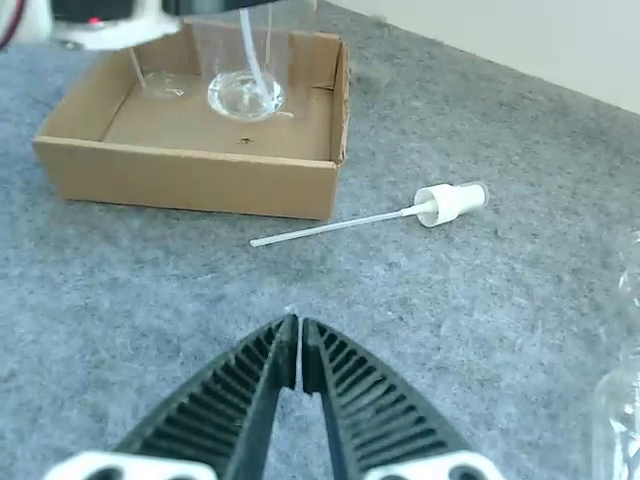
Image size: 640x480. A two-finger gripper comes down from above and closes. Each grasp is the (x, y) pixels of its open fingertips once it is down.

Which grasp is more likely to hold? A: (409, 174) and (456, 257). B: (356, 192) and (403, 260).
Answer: A

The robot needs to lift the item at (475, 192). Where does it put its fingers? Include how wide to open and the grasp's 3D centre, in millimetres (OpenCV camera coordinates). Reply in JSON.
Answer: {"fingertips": [[395, 190], [425, 244]], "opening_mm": 44, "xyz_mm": [46, -14, 262]}

